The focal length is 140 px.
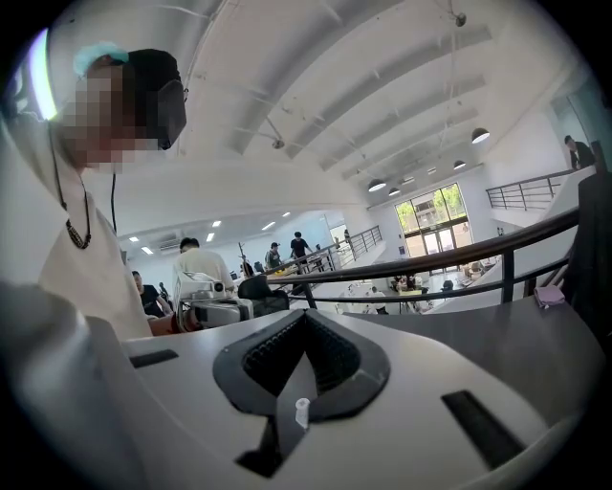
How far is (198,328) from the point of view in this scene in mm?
193

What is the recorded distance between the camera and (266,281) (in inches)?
42.54

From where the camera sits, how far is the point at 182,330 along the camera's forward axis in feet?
0.616

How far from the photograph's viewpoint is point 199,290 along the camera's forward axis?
0.745ft

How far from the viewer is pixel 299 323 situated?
9.5 centimetres

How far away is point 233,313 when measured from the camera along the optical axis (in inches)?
6.58

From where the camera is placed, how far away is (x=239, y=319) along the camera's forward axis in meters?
0.167

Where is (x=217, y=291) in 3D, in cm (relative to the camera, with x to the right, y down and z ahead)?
(-17.3, 9.2, 24.9)

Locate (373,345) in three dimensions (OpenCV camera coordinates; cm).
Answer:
(3.3, 5.0, 6.0)

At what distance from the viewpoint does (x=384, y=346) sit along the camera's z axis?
0.189 ft

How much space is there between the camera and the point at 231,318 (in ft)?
0.547

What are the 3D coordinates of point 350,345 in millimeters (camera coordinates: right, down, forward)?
(23, 52, 64)
